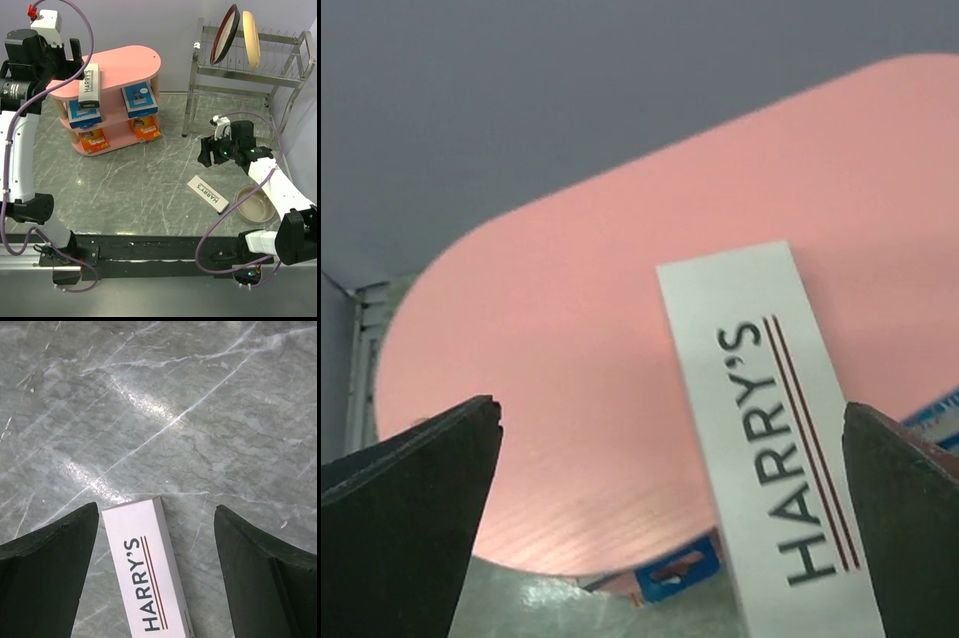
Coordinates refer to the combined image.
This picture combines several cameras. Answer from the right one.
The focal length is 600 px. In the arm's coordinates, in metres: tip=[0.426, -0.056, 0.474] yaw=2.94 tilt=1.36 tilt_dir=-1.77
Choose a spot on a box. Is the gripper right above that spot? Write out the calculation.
Box: at (780, 476)
Going straight down, the gripper lands at: (674, 499)
Gap right in the image ~ 0.037 m
Gap up in the image ~ 0.002 m
Image right, in the arm's axes = (cos(yaw), sin(yaw)) = (cos(2.94), sin(2.94)) = (-0.980, 0.200)
Image up, in the arm's axes = (-sin(yaw), cos(yaw)) = (-0.200, -0.980)
Move = gap right * image right + gap up * image up = 0.037 * (-0.980, 0.200) + 0.002 * (-0.200, -0.980) = (-0.037, 0.005) m
Target = tip + move = (0.426, -0.056) + (-0.037, 0.005) = (0.389, -0.051) m
Length of the move = sqrt((-0.037)**2 + 0.005**2) = 0.037 m
Lined up (within 0.02 m)? 0.037 >= 0.02, so no
